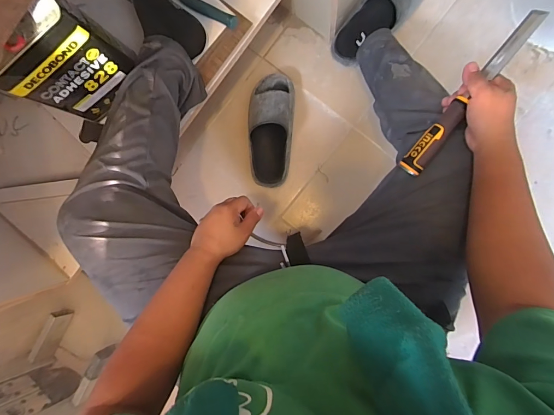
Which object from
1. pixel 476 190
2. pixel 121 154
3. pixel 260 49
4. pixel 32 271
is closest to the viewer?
pixel 476 190

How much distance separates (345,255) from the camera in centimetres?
52.7

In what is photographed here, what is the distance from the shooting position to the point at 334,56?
815 mm

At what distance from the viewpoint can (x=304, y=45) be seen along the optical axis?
841 mm

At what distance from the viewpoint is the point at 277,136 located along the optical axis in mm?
781

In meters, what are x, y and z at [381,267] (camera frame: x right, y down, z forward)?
(0.160, 0.092, 0.495)

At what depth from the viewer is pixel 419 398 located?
0.187 meters

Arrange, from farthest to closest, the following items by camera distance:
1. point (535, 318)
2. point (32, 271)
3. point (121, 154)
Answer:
point (32, 271) → point (121, 154) → point (535, 318)

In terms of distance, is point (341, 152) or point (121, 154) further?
point (341, 152)

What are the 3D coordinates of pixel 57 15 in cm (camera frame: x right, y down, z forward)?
(-31.7, -27.7, 46.4)

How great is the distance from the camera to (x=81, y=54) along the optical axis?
1.743 feet

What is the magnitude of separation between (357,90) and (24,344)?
1.157 meters

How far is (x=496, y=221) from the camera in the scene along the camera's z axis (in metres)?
0.412

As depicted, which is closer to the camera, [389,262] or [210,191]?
[389,262]

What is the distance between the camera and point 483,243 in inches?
16.47

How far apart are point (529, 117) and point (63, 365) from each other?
4.733ft

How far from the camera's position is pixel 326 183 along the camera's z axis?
2.741 ft

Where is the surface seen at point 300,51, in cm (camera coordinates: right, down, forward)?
(6.2, -41.0, 84.4)

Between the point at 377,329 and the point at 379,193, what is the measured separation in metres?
0.364

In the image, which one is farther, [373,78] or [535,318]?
[373,78]

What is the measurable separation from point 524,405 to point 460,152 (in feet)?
1.184

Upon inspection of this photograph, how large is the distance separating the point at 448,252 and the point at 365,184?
0.341m

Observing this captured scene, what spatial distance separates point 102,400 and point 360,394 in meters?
0.307
